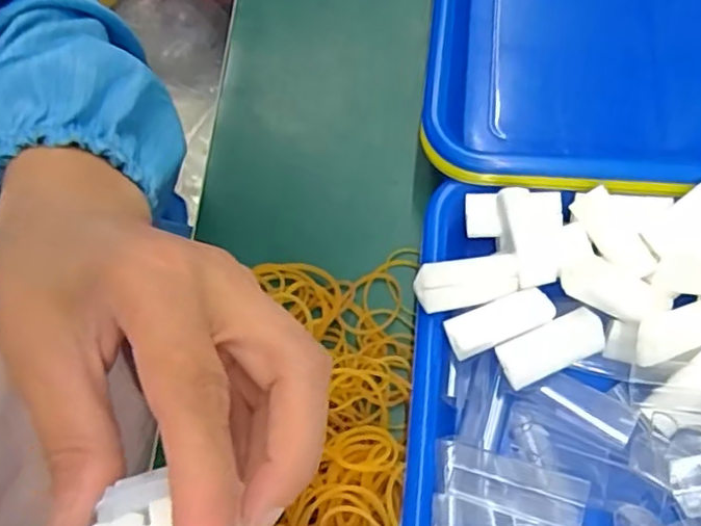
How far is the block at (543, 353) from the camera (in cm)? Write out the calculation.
Opposite edges: (502, 370), (602, 323)
Actual size ≈ 4.8 cm
Size in pixels = √((602 - 502)² + (370 - 323)²) = 110 px
Focal length ≈ 660 px
Distance from the camera = focal length × actual size / size in pixels = 660 × 4.8 / 110 = 28.8 cm
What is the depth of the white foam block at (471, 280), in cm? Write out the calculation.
Opposite edges: (413, 288), (517, 274)
Actual size ≈ 4.6 cm
Size in pixels = √((517 - 413)² + (288 - 274)²) = 105 px
Distance from the camera = focal length × actual size / size in pixels = 660 × 4.6 / 105 = 28.9 cm
